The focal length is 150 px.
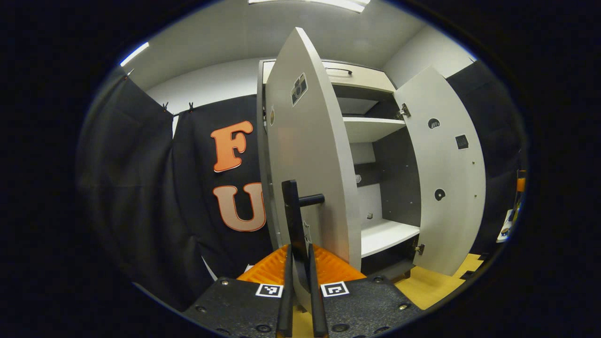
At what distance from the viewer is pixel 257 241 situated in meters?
0.31

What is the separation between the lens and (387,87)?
7.06 inches

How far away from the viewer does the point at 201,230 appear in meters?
0.29

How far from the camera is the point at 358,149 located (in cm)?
26.9

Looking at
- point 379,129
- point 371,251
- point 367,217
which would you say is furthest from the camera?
point 367,217

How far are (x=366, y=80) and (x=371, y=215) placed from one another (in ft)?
0.90

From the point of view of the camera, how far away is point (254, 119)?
0.34 meters

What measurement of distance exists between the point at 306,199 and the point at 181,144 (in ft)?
1.28

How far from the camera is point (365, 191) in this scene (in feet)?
0.87

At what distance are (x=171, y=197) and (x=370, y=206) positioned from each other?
0.46 m

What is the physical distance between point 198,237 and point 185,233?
38 mm

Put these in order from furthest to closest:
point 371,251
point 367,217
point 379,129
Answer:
point 367,217, point 379,129, point 371,251

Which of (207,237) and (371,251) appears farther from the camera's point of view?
(207,237)

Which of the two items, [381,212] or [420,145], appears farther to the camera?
[381,212]

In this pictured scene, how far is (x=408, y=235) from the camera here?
0.15 metres

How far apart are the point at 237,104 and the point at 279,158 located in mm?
306

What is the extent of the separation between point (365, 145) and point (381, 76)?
0.16 meters

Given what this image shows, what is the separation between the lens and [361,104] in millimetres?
250

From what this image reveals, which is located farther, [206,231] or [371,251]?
[206,231]

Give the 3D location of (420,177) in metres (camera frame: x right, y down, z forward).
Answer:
(0.173, 0.010, 0.163)

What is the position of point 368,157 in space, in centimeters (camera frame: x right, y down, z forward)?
(13.7, -2.9, 27.2)

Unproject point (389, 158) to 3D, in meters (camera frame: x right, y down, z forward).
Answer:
(0.161, -0.026, 0.235)

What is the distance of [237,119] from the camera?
0.34 metres
